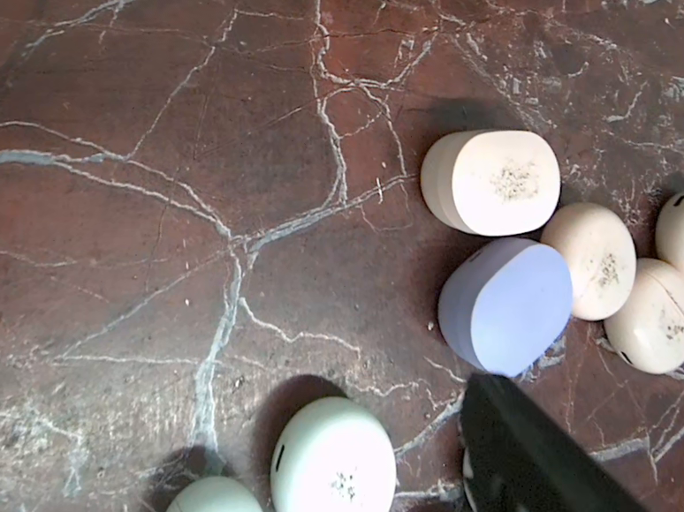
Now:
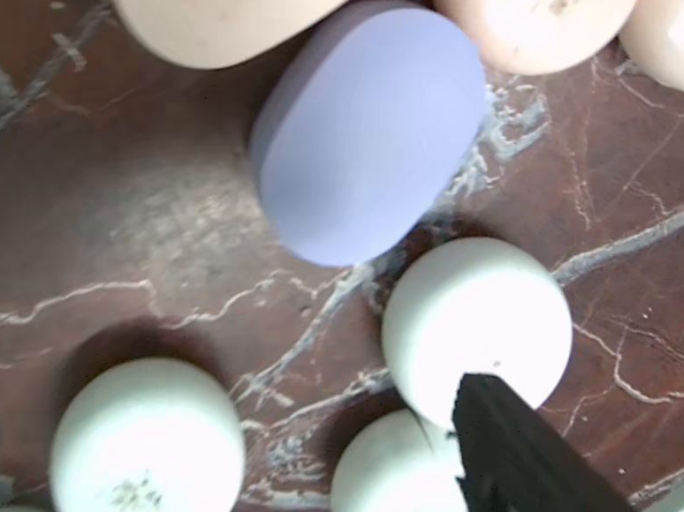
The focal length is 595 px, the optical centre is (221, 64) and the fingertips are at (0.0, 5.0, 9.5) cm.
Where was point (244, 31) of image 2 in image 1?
[497, 221]
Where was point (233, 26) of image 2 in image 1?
[495, 216]
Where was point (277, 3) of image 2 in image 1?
[513, 215]
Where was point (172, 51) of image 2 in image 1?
[462, 214]
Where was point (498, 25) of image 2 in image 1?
[576, 280]
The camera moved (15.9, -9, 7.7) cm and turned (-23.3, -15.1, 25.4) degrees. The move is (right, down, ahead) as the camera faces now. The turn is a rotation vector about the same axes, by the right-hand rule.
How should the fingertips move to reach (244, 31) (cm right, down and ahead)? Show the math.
In image 1: (497, 221)
Lens distortion: small
Corrected for the turn = (497, 221) rotated by (23.3, 15.1, -25.4) degrees = (719, -215)
Shift in x = 719 - 244 = 475 px
Pixels from centre = 719 - 221 = 498 px
Depth = (focal length × move right - pixels from centre × move ahead) / shift = (595 × 15.9 - 498 × 7.7) / 475 = (9460.5 - 3834.6) / 475 = 5625.9 / 475 = 11.8 cm
Right of the camera = (x - centre x) × depth / focal length = (244 - 221) × 11.8 / 595 = 0.5 cm
Down from the camera = (y - centre y) × depth / focal length = (31 - 64) × 11.8 / 595 = -0.7 cm
Offset = (right, down, depth) - fingertips = (0.5, -0.7, 11.8) - (0.0, 5.0, 9.5) = (0.5, -5.7, 2.3) cm
Between the fingers? no
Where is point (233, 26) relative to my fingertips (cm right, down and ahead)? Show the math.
In image 1: (495, 216)
Lens distortion: small
Corrected for the turn = (495, 216) rotated by (23.3, 15.1, -25.4) degrees = (715, -220)
Shift in x = 715 - 233 = 482 px
Pixels from centre = 715 - 221 = 494 px
Depth = (focal length × move right - pixels from centre × move ahead) / shift = (595 × 15.9 - 494 × 7.7) / 482 = (9460.5 - 3803.8) / 482 = 5656.7 / 482 = 11.7 cm
Right of the camera = (x - centre x) × depth / focal length = (233 - 221) × 11.7 / 595 = 0.2 cm
Down from the camera = (y - centre y) × depth / focal length = (26 - 64) × 11.7 / 595 = -0.7 cm
Offset = (right, down, depth) - fingertips = (0.2, -0.7, 11.7) - (0.0, 5.0, 9.5) = (0.2, -5.7, 2.2) cm
Between the fingers? no
